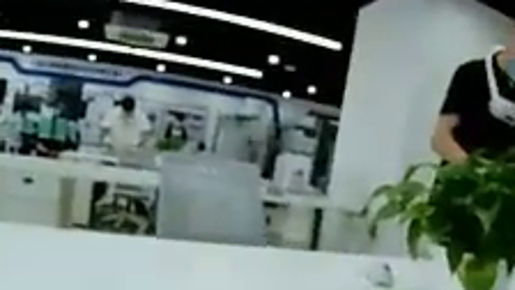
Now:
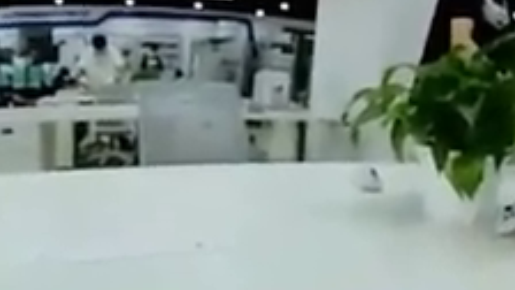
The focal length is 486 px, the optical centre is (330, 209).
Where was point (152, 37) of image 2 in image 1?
[180, 107]
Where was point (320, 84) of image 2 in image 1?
[340, 172]
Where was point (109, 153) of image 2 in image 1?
[124, 216]
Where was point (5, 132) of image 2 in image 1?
[26, 180]
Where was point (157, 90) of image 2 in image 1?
[179, 160]
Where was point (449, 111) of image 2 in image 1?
[466, 214]
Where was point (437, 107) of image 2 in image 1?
[455, 209]
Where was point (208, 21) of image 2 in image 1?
[235, 97]
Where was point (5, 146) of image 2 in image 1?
[24, 194]
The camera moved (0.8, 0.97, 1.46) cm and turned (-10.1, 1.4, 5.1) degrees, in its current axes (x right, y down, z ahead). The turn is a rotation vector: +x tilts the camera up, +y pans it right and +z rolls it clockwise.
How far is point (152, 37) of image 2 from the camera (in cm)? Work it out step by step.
Match in image 1: (180, 107)
Lens distortion: too large to triangulate
Estimated depth ≈ 484.9 cm
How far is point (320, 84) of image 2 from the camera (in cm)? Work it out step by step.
Match in image 1: (340, 172)
Lens distortion: small
Corrected for the turn = (340, 172) rotated by (10.1, -1.4, -5.1) degrees = (321, 84)
Parallax in x = 321 − 320 = 1 px, too small to triangulate
Estimated depth ≈ 377.7 cm
